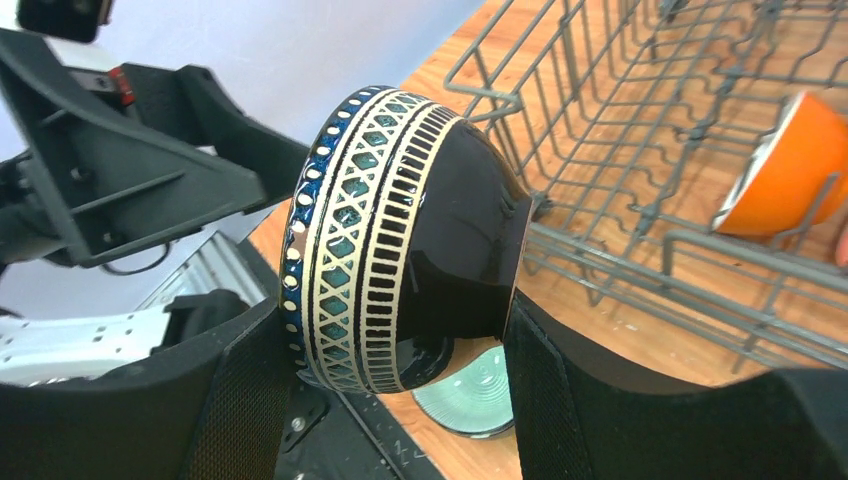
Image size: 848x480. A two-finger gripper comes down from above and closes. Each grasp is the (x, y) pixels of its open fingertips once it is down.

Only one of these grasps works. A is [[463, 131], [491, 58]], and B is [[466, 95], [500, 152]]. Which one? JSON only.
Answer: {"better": "A", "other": "finger_hits_object"}

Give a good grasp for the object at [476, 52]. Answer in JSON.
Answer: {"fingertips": [[446, 128], [499, 102]]}

